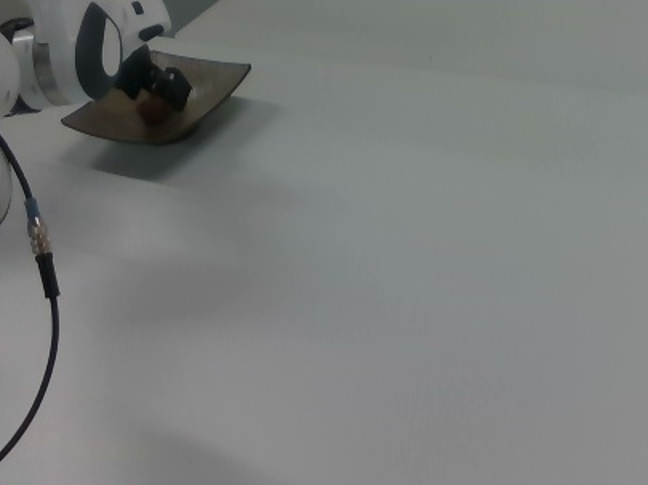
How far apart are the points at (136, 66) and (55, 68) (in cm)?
19.5
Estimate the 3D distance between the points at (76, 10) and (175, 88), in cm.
24.0
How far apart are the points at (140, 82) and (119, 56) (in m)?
0.177
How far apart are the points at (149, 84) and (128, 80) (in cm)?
4.7
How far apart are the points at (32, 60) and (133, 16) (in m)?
0.170
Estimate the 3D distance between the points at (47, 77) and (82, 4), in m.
0.095
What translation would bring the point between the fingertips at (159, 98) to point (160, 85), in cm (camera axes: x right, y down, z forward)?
2.0, -1.6, -7.1
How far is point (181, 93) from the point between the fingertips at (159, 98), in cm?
8.2
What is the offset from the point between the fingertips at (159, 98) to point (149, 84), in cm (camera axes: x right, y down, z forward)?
0.8, -1.8, -8.6
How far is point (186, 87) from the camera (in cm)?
136.0
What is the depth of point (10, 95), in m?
0.893
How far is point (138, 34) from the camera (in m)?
1.232
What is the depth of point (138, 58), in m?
1.280
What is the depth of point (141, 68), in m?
1.293
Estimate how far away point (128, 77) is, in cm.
128.8
